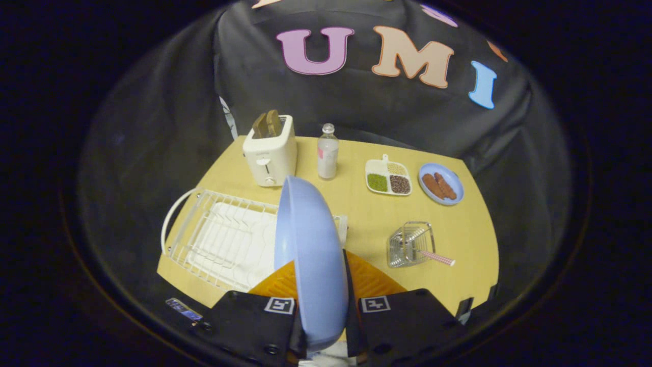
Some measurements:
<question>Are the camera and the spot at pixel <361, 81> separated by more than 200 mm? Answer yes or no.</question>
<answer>yes</answer>
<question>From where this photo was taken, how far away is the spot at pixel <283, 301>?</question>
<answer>around 62 mm</answer>
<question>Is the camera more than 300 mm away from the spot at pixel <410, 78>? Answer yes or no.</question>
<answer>yes</answer>
